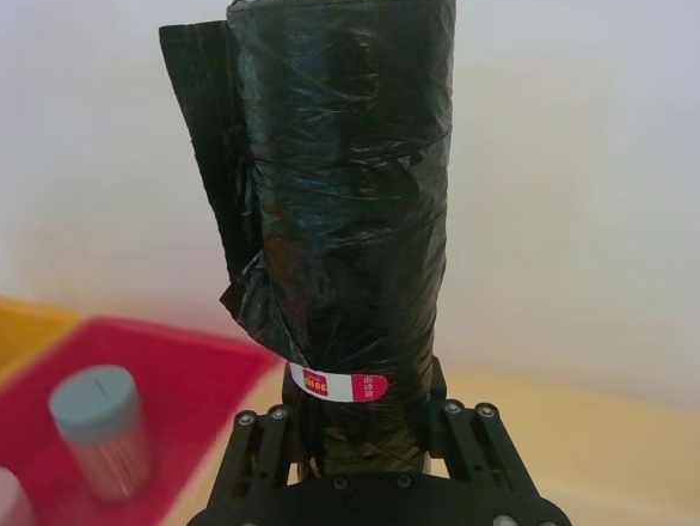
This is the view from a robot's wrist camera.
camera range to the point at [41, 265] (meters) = 0.50
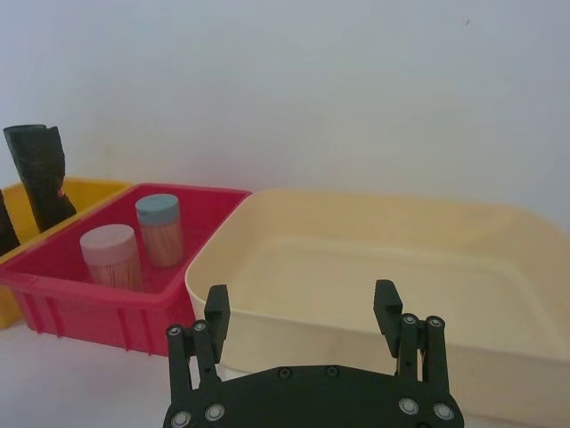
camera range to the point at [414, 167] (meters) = 0.45
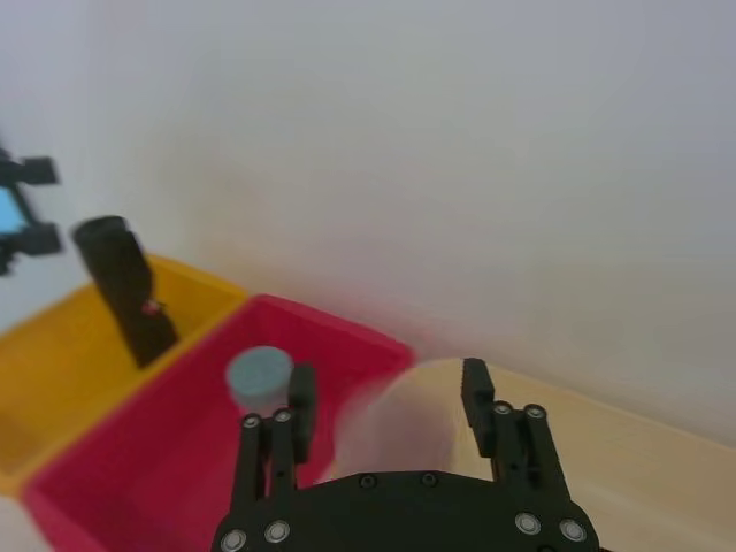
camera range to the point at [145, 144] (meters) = 0.54
